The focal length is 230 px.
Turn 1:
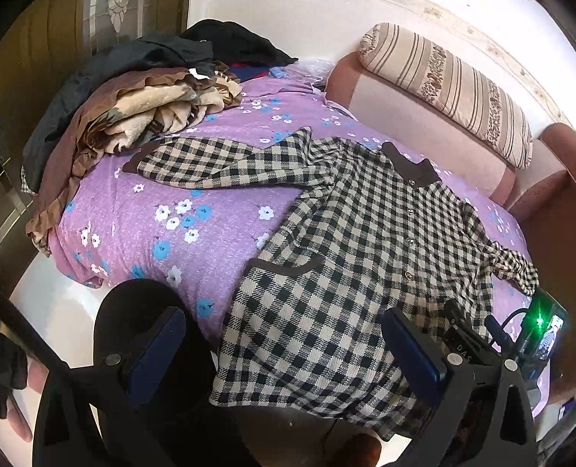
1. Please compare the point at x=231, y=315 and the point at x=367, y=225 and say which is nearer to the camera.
the point at x=231, y=315
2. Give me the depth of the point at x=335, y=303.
26.6 centimetres
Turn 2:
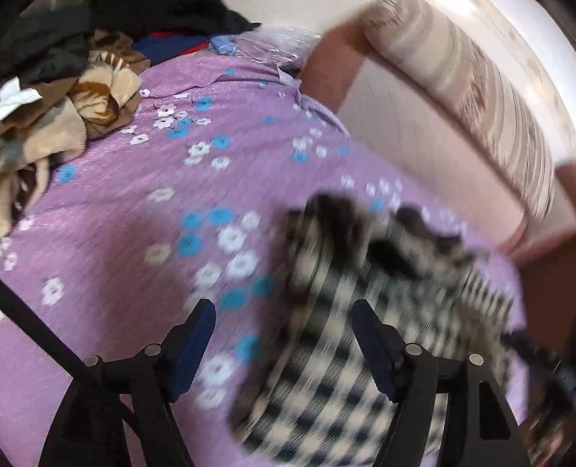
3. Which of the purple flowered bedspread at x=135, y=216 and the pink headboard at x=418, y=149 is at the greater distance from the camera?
the pink headboard
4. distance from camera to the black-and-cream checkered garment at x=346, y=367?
15.6 centimetres
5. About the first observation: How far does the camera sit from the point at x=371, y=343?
24.5 centimetres
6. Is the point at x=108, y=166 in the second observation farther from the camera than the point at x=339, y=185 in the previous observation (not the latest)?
no
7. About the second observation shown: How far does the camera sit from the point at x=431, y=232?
31.3 centimetres
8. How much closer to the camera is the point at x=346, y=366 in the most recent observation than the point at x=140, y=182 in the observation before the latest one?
16.7 centimetres
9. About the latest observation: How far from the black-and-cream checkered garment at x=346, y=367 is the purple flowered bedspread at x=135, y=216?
22.1 centimetres
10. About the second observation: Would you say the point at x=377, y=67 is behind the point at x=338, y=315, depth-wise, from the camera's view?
yes
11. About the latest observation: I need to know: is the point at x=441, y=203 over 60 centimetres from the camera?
no
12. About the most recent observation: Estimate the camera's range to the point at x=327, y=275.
18.5 centimetres
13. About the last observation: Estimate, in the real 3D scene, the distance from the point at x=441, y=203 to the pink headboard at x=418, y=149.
14.1 centimetres
